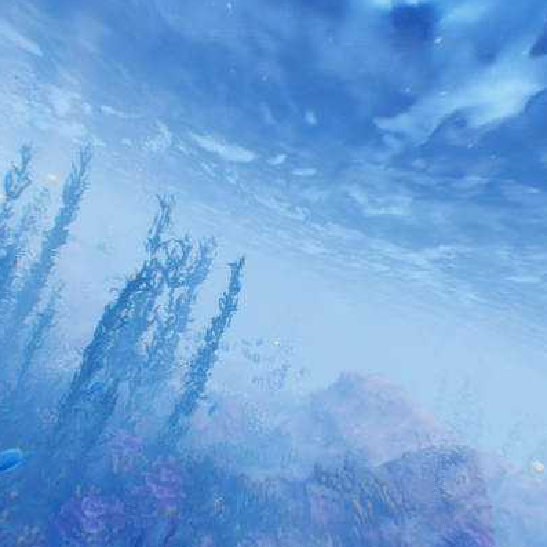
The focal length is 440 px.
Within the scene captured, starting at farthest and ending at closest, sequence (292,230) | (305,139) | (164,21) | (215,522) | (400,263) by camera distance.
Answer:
(292,230)
(400,263)
(305,139)
(164,21)
(215,522)

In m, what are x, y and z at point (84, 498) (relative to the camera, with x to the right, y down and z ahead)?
(-4.25, 5.04, 9.66)

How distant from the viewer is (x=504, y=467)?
66.0ft

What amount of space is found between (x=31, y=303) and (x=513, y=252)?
1961cm

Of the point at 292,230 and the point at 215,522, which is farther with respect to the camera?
the point at 292,230

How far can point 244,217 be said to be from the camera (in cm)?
3364

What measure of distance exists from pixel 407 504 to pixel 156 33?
15.0 metres

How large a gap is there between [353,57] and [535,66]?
13.1ft

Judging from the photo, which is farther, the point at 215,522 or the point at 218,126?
the point at 218,126

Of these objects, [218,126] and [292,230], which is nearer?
[218,126]

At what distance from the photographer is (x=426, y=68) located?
34.4 feet

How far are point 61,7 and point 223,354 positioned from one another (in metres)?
47.0

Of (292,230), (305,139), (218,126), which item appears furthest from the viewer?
(292,230)

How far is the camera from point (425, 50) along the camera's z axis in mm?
9962

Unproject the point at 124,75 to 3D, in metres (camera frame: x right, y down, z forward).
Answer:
(-5.86, -7.77, 17.19)

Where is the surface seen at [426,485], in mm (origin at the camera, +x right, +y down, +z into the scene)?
(4158, 5806, 12131)

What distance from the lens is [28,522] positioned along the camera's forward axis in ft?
29.2

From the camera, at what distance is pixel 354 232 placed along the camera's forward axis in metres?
26.0

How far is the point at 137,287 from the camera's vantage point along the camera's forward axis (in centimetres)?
1027

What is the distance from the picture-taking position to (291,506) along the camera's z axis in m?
12.8

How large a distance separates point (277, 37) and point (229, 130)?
731 cm

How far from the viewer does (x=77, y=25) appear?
48.5ft

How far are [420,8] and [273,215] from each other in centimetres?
2107
